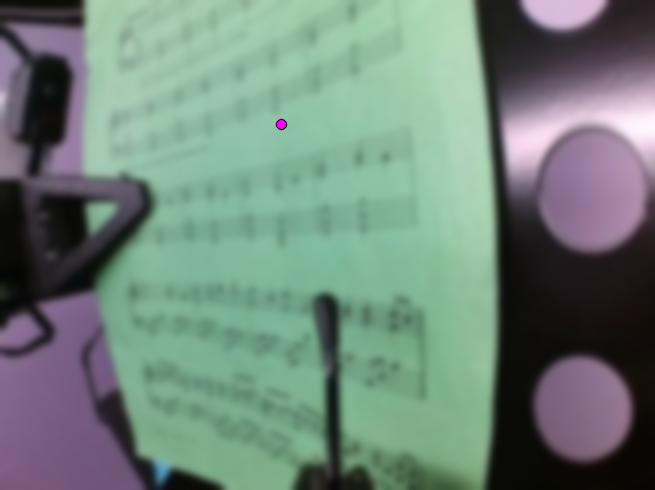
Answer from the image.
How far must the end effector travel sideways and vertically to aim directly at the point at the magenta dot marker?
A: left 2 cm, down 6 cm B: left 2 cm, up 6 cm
B: left 2 cm, up 6 cm
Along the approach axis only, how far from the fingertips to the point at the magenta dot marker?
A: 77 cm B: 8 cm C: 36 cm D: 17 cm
B: 8 cm
